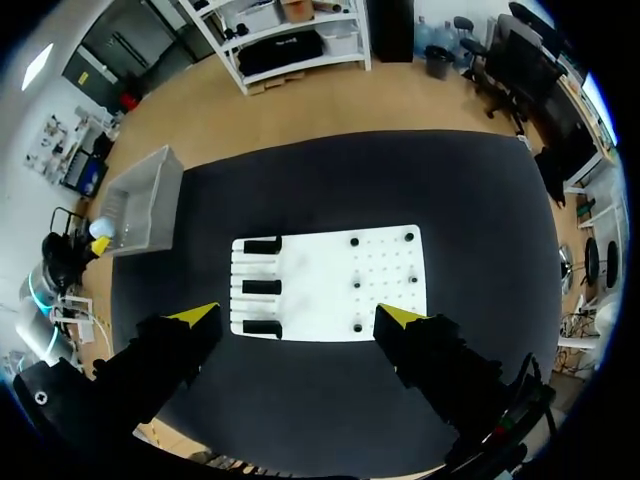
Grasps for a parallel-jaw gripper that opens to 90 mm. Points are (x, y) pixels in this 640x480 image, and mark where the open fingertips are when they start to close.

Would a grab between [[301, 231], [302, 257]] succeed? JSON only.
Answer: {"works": false, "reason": "misses"}

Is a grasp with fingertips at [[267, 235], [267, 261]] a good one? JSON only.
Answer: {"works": true}

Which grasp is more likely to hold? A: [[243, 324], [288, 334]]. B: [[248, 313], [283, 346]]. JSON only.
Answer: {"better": "A", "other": "slips"}

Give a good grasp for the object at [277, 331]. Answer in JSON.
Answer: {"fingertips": [[264, 340], [266, 312]]}

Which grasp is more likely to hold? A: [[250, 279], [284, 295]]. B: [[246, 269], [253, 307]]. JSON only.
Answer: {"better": "B", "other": "finger_hits_object"}

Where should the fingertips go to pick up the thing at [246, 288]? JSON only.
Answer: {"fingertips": [[268, 273], [268, 300]]}

